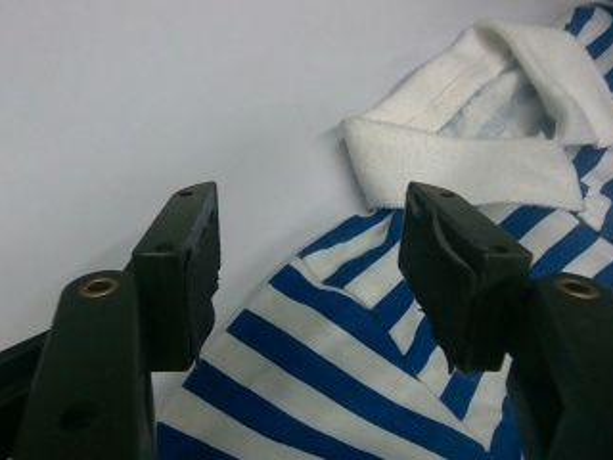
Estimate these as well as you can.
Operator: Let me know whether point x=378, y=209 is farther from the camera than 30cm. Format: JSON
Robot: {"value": false}
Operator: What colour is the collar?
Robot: White
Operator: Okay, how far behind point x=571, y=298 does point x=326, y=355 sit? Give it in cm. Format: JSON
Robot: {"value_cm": 6.1}
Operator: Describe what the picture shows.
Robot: A robot gripper's two dark jaws are open over a striped garment with a collar, lying on a plain pale surface.
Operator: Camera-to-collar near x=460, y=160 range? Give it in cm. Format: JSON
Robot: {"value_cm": 16.4}
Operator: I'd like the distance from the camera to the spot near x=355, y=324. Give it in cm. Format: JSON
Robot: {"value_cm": 13.7}
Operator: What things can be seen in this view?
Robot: A striped shirt with a collar, two gripper jaws and a pale surface are in view.
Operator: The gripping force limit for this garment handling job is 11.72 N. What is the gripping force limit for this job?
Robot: The gripping force limit is 11.72 N.
